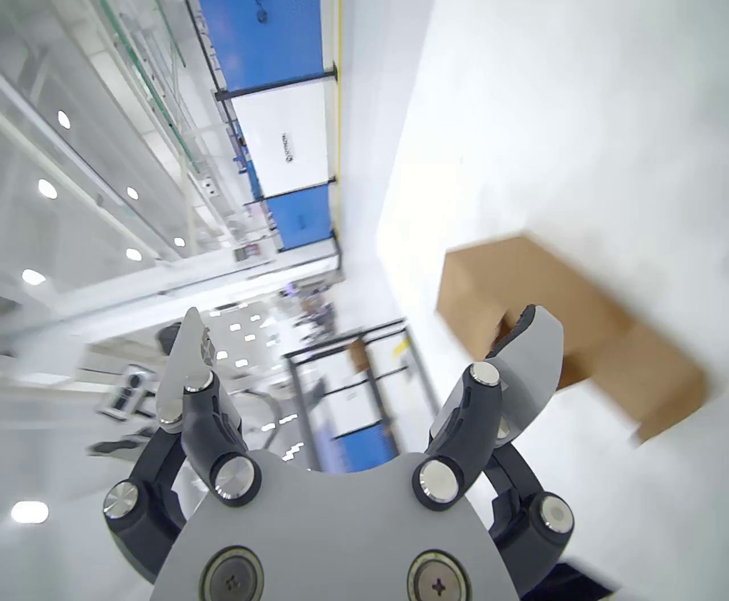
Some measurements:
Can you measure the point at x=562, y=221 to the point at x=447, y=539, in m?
Close to 0.243 m.
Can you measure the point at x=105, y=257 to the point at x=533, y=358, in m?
Close to 5.216 m.
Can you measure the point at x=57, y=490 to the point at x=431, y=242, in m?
Close to 4.376 m.
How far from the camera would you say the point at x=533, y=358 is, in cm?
Somewhere near 8.2 cm.
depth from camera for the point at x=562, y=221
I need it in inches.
Looks like 8.1 in.
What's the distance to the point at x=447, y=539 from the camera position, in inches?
2.0 in, roughly.
